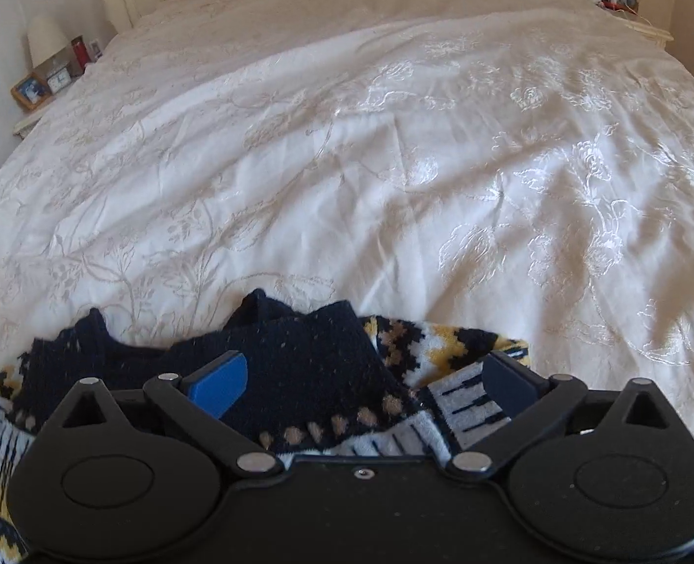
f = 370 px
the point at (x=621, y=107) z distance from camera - 356 millimeters.
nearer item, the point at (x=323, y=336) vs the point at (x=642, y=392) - The point at (x=642, y=392).
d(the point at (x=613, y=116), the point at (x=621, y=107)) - 51 millimeters.
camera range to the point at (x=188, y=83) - 550 millimeters.
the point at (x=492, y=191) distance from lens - 270 millimeters.
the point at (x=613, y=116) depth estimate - 339 millimeters.
